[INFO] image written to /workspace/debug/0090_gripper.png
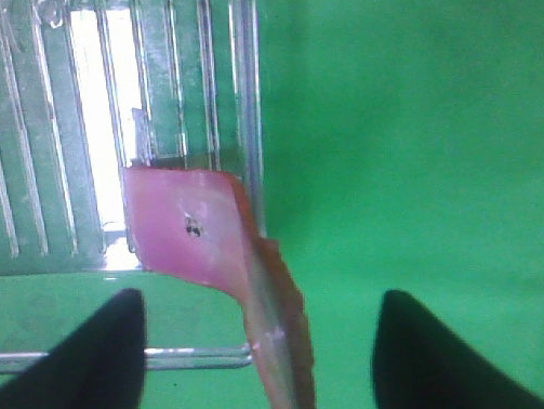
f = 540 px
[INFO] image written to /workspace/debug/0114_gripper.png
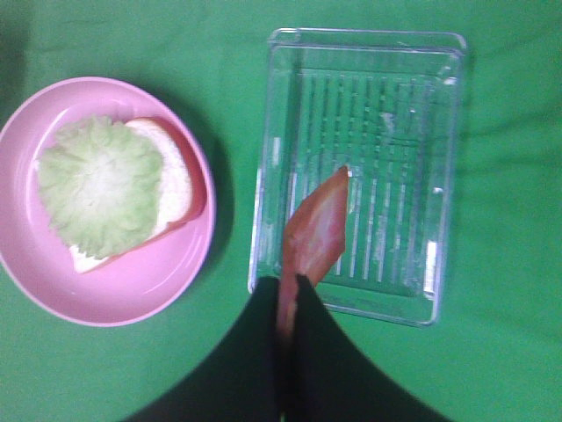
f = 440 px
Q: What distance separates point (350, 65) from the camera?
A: 34.1 centimetres.
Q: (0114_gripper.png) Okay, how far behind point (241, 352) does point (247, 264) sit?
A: 28.6 centimetres.
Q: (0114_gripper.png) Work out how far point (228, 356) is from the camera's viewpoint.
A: 7.9 centimetres.
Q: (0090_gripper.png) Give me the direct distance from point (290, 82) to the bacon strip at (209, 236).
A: 5.9 centimetres.
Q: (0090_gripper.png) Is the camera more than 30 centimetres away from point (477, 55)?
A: No.
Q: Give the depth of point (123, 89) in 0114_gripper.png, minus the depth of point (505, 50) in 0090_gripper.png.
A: 17.5 centimetres.
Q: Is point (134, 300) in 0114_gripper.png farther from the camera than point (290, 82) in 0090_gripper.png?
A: Yes.
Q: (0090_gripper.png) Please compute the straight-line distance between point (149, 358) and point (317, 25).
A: 11.6 centimetres.
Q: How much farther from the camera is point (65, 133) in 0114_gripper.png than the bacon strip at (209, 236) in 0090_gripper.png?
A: 17.9 centimetres.
